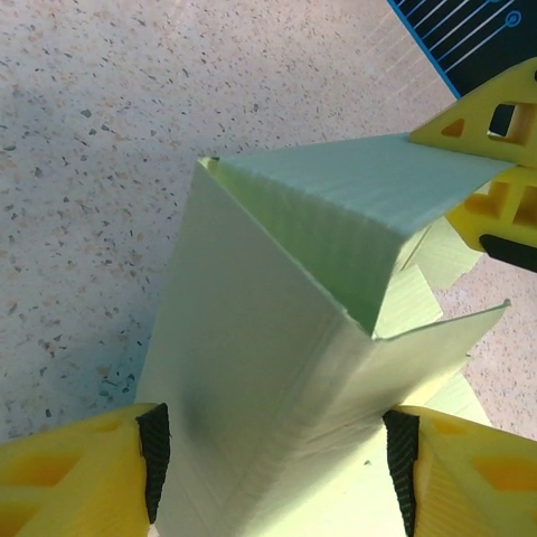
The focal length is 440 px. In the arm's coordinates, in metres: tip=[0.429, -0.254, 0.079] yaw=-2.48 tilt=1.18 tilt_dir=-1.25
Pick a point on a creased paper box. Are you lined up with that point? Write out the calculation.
Creased paper box: at (297, 329)
Where the gripper would land if it went straight down: (276, 427)
Error right in the picture ≈ -0.020 m (measured in the arm's xy plane; from this camera angle, the point appears right of the landing spot)
Error up in the picture ≈ 0.005 m
Picture right, in the arm's axes = (cos(yaw), sin(yaw)) = (cos(-2.48), sin(-2.48)) = (-0.789, -0.614)
Picture up, in the arm's axes = (-sin(yaw), cos(yaw)) = (0.614, -0.789)
Move = error right × picture right + error up × picture up = -0.020 × (-0.789, -0.614) + 0.005 × (0.614, -0.789) = (0.019, 0.008) m
Goal = tip + move = (0.429, -0.254) + (0.019, 0.008) = (0.448, -0.246) m
Length of the move = √(0.019² + 0.008²) = 0.021 m
Lined up (within 0.02 m)? 0.021 ≥ 0.02, so no
